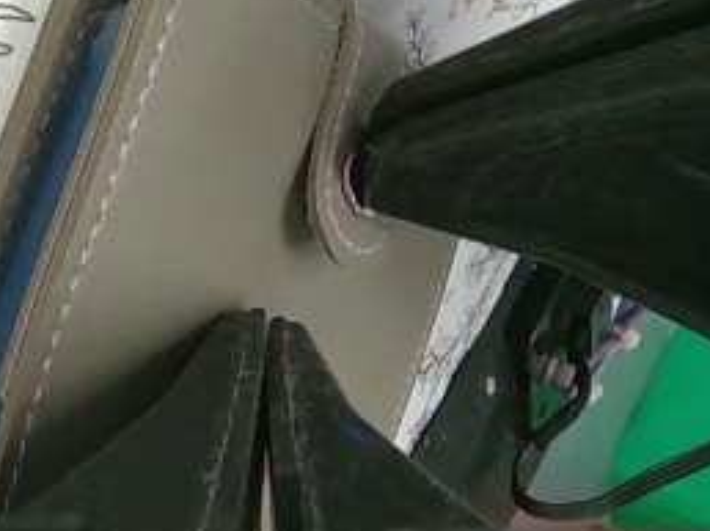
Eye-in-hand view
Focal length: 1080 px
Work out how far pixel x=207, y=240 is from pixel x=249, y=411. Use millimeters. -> About 32 millimeters, straight-line.
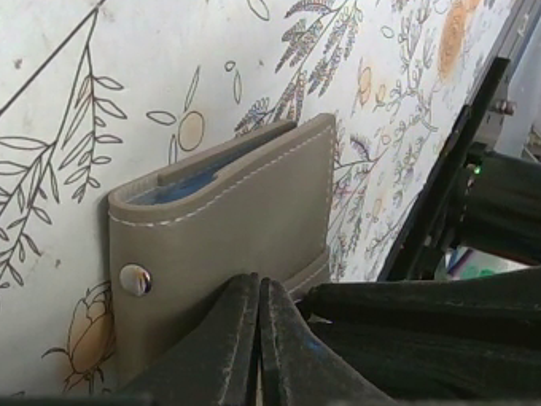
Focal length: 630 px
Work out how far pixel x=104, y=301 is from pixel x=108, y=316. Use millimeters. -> About 4 millimeters, straight-line.
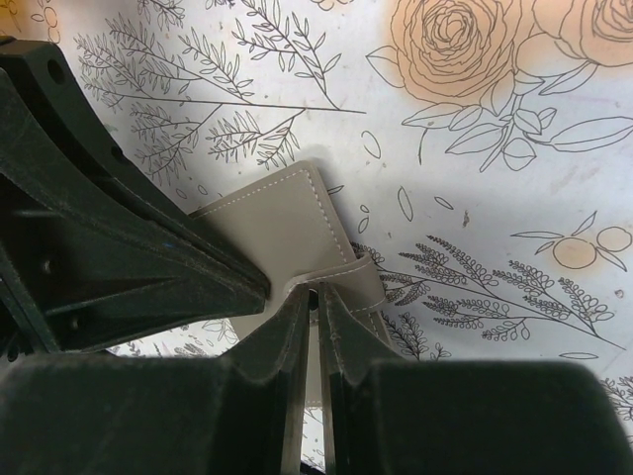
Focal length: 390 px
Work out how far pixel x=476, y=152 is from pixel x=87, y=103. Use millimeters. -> About 136 millimeters, straight-line.
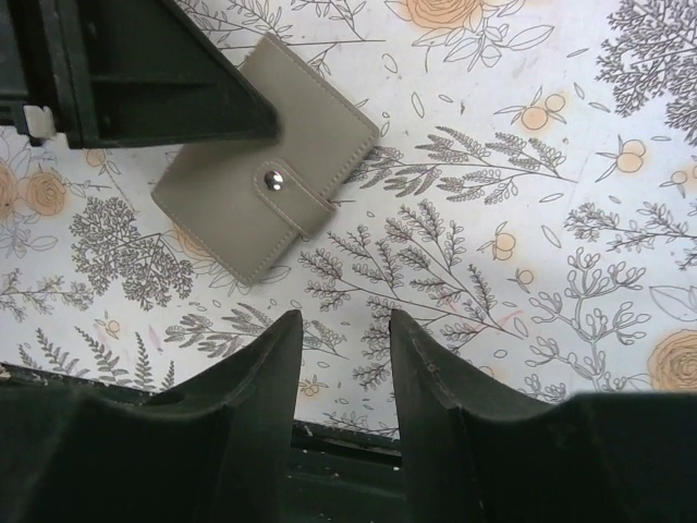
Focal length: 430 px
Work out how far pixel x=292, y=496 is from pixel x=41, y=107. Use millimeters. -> About 231 millimeters, straight-line.
